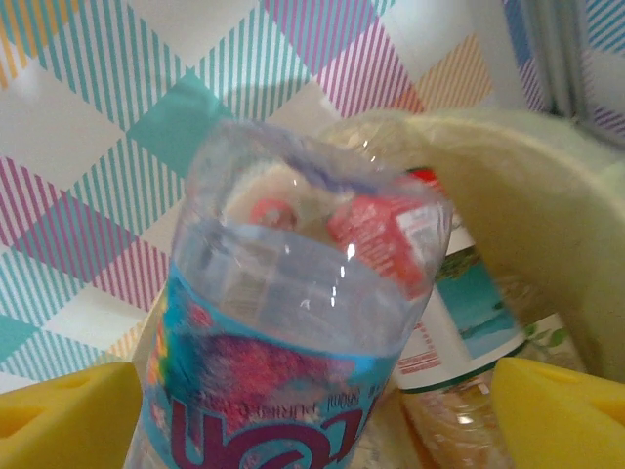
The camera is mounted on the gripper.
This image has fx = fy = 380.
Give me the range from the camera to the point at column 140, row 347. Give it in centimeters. Maybe 24.3 centimeters.
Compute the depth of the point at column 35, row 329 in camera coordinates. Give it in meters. It's about 0.461 meters away.
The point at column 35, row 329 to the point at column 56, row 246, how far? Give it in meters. 0.130 meters
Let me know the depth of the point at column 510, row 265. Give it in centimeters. It's 24.1 centimeters away.
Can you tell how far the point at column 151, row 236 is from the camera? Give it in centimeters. About 44.0 centimeters from the camera.
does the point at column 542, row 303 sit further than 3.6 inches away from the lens yes
